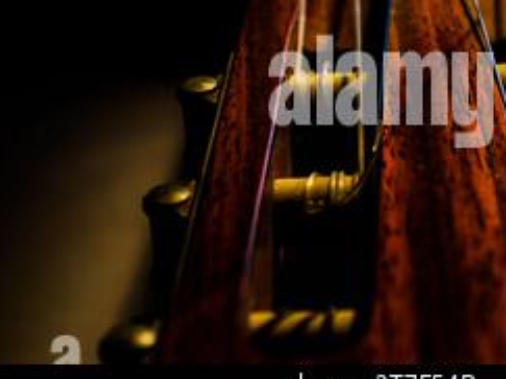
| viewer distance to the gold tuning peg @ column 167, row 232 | 18 cm |
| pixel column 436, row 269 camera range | 17 cm |
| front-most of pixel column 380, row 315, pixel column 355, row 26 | pixel column 380, row 315 |
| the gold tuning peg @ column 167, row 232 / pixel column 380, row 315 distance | 4 cm |
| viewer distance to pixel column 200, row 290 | 17 cm |
